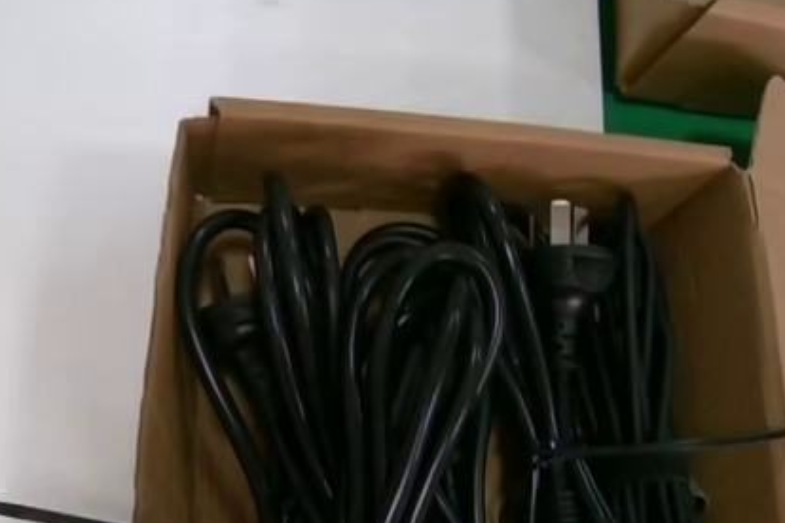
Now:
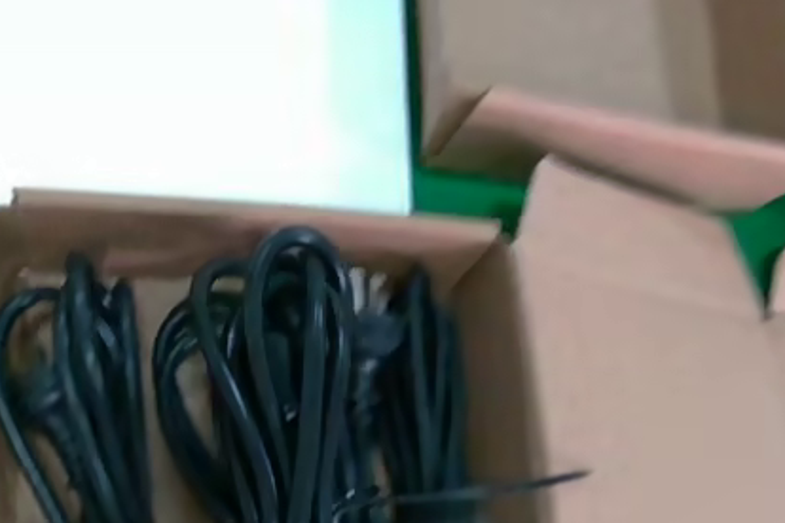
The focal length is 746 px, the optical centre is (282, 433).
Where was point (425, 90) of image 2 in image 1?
[626, 6]
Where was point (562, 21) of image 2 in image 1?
out of view
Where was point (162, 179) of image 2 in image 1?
[340, 103]
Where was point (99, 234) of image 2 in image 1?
[297, 152]
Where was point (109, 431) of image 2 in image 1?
[309, 365]
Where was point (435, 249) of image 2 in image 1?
[657, 175]
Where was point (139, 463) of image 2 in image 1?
[337, 401]
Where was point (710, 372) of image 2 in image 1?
out of view
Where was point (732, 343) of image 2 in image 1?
out of view
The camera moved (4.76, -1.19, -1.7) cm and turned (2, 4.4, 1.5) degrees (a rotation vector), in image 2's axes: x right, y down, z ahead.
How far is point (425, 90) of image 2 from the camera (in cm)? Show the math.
Match in image 1: (626, 6)
Lens distortion: small
With the camera's turn undone = (626, 6) rotated by (-2, -4.4, -1.5) degrees = (543, 45)
Shift in x = 543 - 425 = 118 px
Pixels from centre = 543 - 282 = 261 px
Depth = (focal length * move right - pixels from centre * move ahead) / shift = (746 * 4.76 - 261 * (-1.7)) / 118 = (3550.96 - (-443.7)) / 118 = 3994.66 / 118 = 33.9 cm
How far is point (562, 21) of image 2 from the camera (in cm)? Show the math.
Match in image 1: out of view, so can't triangulate
Depth ~ 38.1 cm
